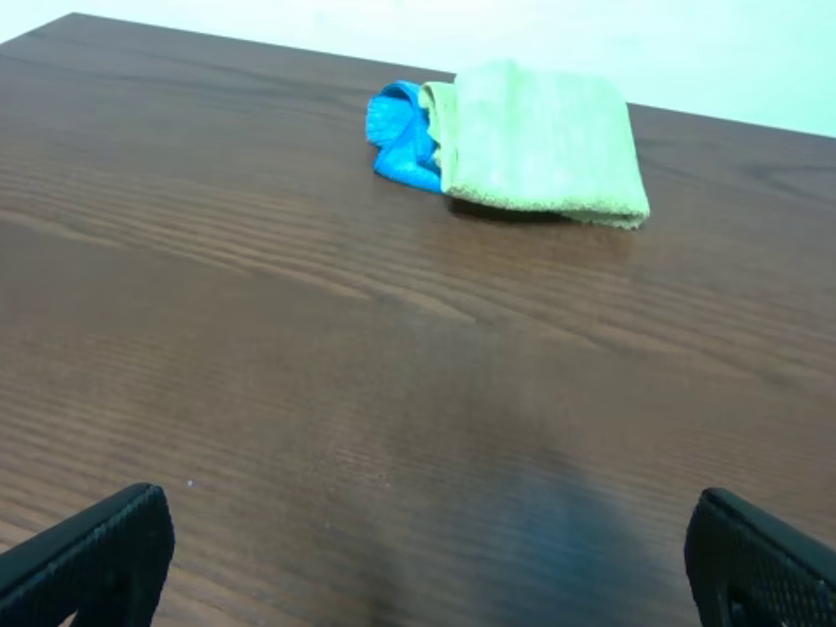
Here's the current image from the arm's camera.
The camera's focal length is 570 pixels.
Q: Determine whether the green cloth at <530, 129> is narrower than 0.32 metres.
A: yes
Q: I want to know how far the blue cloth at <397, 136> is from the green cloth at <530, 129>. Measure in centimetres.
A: 10.1 centimetres
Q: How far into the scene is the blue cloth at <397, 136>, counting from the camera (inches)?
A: 16.7 inches
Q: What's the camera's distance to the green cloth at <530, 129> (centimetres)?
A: 38.1 centimetres
